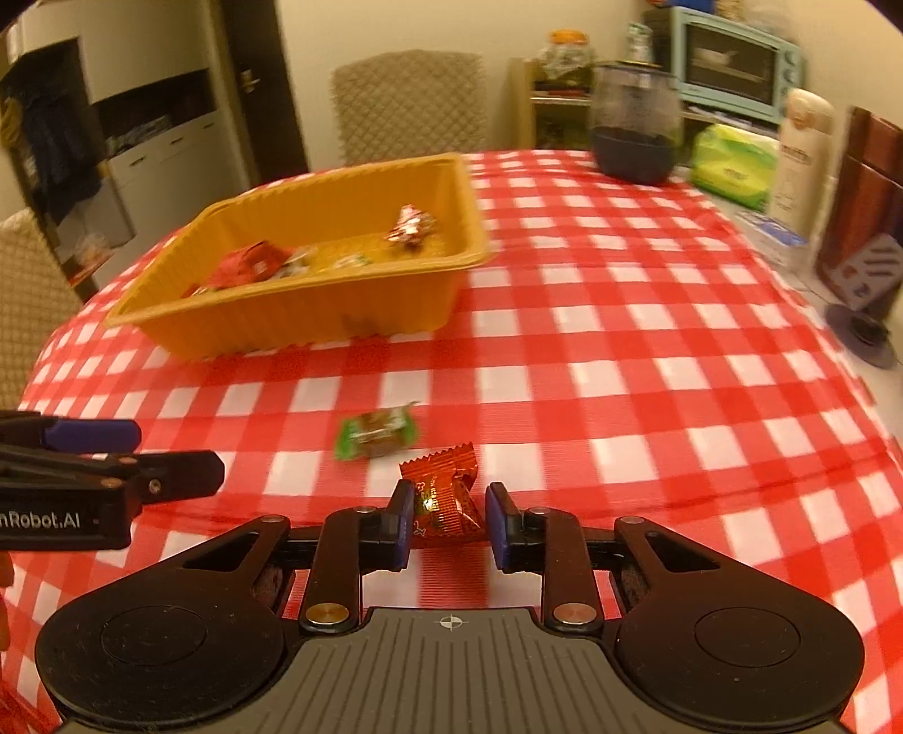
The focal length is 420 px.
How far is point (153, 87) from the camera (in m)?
1.613
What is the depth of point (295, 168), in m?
2.783
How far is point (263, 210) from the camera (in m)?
0.366
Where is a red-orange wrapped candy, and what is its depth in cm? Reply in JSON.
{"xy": [446, 500], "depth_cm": 13.2}
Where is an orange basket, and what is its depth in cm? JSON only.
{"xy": [283, 300], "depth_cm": 23.4}
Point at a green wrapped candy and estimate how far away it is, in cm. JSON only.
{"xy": [376, 435], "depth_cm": 20.1}
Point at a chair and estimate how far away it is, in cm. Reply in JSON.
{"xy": [410, 102], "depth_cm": 98.3}
